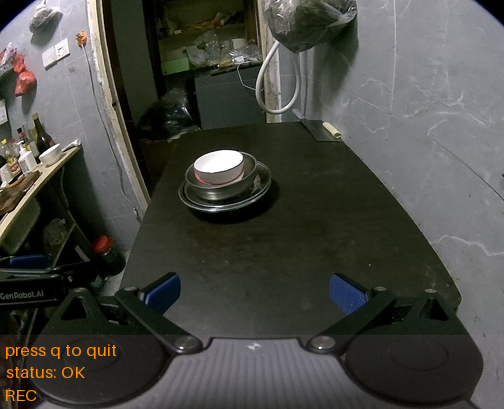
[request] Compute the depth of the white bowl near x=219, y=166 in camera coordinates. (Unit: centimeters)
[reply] Roughly 36.8 centimetres from the viewpoint.
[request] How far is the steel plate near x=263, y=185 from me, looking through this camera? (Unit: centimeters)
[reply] The steel plate near x=263, y=185 sits about 39.0 centimetres away.
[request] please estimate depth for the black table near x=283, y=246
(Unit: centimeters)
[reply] I'd say 32.7 centimetres.
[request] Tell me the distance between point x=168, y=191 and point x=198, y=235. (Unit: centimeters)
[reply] Looks like 16.3 centimetres.
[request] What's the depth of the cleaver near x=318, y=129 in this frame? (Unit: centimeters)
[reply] Roughly 66.4 centimetres from the viewpoint.
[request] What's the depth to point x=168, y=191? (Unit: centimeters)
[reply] Looks like 46.4 centimetres.
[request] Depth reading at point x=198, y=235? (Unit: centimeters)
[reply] About 35.7 centimetres.
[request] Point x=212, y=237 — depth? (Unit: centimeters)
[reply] About 35.0 centimetres.
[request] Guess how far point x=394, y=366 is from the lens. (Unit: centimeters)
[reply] 3.9 centimetres from the camera.
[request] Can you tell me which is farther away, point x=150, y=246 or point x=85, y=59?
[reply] That's point x=85, y=59.
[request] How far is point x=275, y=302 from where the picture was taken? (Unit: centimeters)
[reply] Depth: 25.9 centimetres.
